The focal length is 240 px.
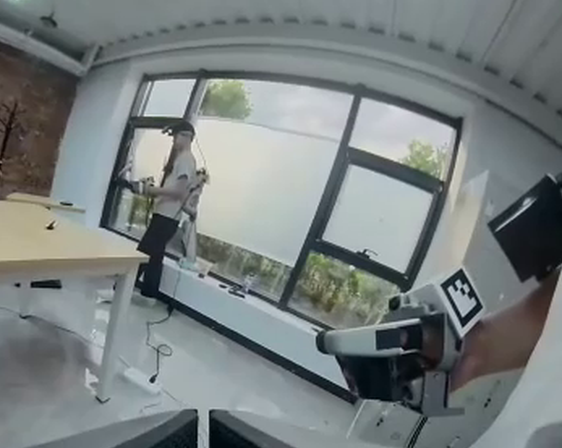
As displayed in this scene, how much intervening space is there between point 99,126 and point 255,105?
1.966 m

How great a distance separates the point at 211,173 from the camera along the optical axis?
99.09 inches

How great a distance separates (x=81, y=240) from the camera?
2.152 feet

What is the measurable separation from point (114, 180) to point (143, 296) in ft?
5.736

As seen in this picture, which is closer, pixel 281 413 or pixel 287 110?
pixel 281 413

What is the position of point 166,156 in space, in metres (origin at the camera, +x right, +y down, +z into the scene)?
(-1.282, -0.862, 2.720)

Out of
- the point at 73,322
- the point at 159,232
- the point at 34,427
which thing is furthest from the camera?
the point at 159,232

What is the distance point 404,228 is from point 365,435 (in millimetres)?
1574

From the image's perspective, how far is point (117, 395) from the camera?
771 mm

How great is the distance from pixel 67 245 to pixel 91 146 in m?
2.915

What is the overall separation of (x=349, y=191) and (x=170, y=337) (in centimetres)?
189.1

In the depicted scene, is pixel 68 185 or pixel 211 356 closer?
pixel 211 356

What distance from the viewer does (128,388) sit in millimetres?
850

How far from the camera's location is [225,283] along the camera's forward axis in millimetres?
2224

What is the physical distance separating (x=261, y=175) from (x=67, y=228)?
184.4 cm

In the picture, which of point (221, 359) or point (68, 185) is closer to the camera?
point (221, 359)

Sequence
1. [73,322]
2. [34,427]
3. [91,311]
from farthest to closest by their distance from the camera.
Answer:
[91,311]
[73,322]
[34,427]

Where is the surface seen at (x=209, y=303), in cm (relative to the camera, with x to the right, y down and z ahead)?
(-60.6, 68.8, 200.9)

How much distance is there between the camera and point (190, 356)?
1400 mm

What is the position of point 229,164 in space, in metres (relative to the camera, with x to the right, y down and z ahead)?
(-0.492, -0.613, 2.491)

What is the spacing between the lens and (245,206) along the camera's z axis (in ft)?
7.829

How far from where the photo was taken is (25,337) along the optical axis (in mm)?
749

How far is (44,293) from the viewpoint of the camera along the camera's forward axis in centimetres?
125.2
